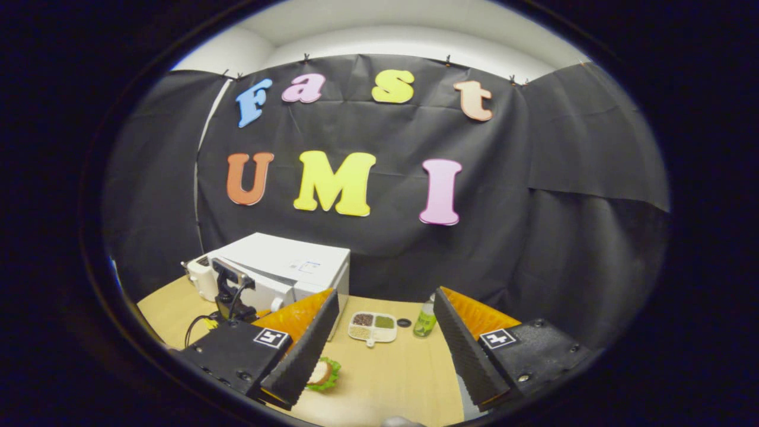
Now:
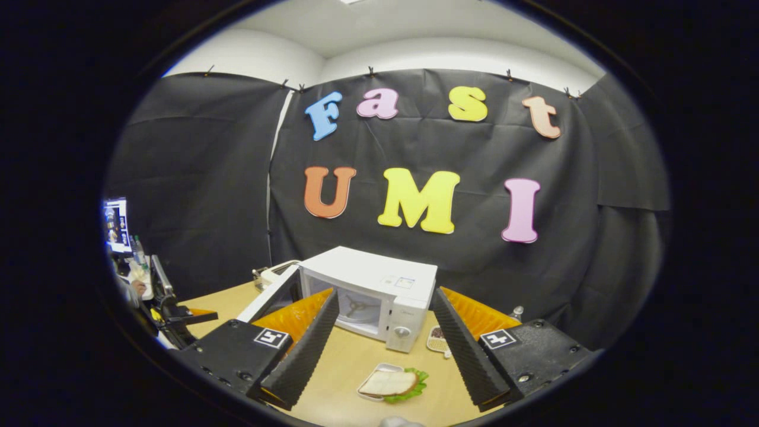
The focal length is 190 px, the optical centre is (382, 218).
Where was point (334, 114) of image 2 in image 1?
[261, 100]
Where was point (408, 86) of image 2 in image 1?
[337, 71]
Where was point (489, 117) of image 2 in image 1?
[414, 99]
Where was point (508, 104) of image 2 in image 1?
[438, 87]
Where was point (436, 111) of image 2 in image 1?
[359, 93]
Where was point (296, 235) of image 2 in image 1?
[221, 224]
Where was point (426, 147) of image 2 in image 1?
[344, 129]
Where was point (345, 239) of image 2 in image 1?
[264, 225]
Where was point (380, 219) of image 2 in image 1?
[296, 203]
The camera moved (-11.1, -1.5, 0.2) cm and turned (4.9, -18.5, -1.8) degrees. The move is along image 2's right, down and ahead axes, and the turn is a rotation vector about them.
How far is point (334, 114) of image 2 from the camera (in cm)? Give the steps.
Same point in image 1: (261, 100)
Lens distortion: too large to triangulate
Depth ≈ 92.0 cm
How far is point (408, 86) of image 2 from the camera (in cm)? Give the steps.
Same point in image 1: (337, 71)
Lens distortion: too large to triangulate
Depth ≈ 78.5 cm
